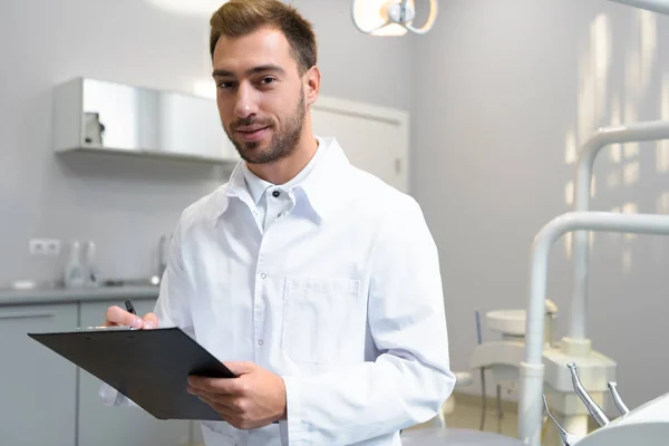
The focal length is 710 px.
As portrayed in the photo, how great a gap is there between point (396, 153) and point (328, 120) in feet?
2.69

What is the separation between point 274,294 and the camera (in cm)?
126

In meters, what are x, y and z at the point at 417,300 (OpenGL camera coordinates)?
(0.14, -0.13, -1.18)

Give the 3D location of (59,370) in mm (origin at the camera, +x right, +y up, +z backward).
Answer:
(-1281, -688, -3320)

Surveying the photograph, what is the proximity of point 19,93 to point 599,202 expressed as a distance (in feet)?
11.8

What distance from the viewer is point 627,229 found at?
1.59 metres

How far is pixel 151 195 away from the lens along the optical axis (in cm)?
423

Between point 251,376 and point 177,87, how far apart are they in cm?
360

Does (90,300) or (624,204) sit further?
(624,204)

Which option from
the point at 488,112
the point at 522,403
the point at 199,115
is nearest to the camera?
the point at 522,403

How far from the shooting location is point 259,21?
1243 millimetres

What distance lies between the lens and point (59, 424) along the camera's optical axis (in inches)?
129

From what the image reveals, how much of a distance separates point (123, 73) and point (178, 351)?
346 centimetres

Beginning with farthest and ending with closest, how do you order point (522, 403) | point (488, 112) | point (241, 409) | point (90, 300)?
point (488, 112) > point (90, 300) > point (522, 403) > point (241, 409)

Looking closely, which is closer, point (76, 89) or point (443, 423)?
point (443, 423)

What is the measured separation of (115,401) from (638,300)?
155 inches

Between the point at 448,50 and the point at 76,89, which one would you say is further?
the point at 448,50

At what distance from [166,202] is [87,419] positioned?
1413mm

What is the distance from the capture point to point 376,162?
5512mm

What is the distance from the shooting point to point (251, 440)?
1.25 m

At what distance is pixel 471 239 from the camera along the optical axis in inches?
213

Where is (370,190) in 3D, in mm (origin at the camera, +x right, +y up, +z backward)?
(67, 60, -1309)

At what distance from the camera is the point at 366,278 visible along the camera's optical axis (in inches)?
48.5
